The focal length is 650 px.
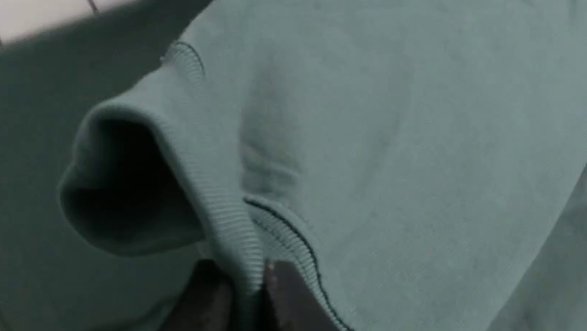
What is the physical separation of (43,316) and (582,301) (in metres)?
0.272

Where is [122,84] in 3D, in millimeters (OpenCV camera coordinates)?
(-81, -38, 302)

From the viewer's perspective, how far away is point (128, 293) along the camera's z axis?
299 mm

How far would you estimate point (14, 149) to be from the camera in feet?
0.949

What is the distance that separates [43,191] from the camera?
0.292m

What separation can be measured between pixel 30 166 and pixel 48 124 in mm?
21

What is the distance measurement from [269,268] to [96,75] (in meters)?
0.217

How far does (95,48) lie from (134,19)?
24 mm

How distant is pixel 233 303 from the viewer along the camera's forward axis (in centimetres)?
10.3

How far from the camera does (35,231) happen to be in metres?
0.290

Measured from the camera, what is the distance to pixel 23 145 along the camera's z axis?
29.0 centimetres

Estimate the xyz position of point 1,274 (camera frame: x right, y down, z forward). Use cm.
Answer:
(-13.1, 4.9, 28.5)

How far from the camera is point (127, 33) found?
305 mm

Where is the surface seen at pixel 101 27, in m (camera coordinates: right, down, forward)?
(-0.091, -0.065, 0.302)

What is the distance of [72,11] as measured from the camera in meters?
0.300

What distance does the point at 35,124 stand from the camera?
0.292 metres

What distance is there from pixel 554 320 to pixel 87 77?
10.46 inches

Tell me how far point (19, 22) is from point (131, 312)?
0.144 metres
